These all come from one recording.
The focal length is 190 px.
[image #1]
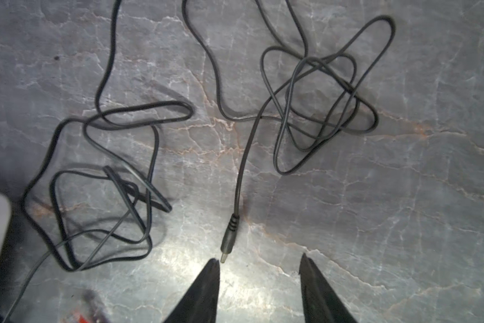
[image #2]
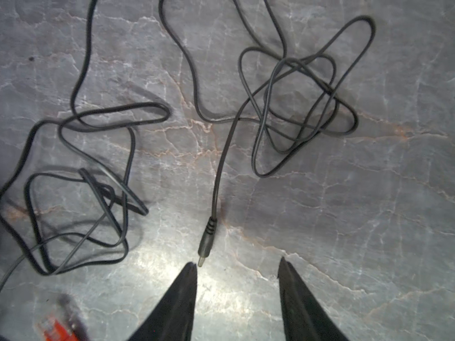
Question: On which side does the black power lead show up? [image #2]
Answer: right

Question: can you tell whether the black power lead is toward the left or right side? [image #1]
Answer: right

